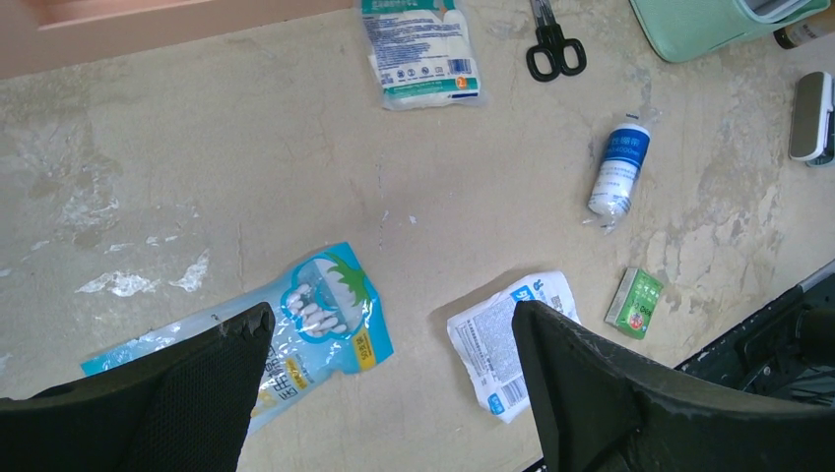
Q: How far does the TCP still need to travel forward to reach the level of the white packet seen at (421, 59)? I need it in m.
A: Still 0.233 m.
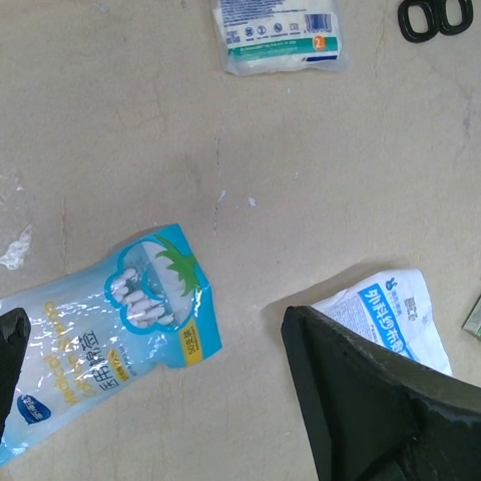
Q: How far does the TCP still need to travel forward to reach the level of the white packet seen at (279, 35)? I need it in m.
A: Still 0.204 m.
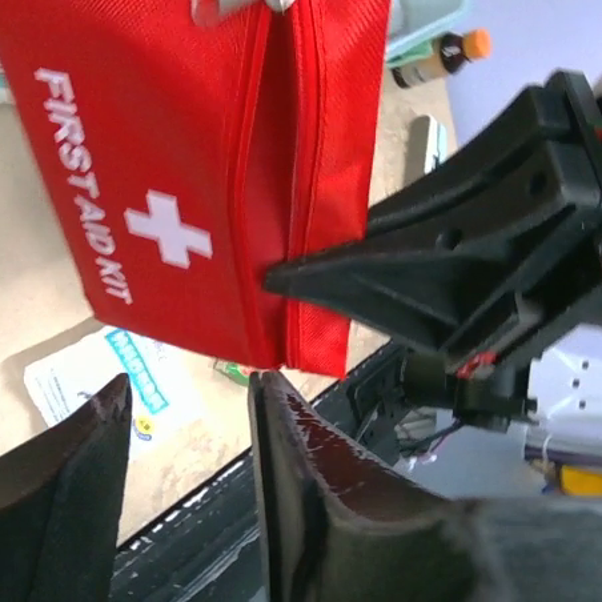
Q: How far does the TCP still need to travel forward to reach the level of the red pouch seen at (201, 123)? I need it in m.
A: Still 0.082 m.
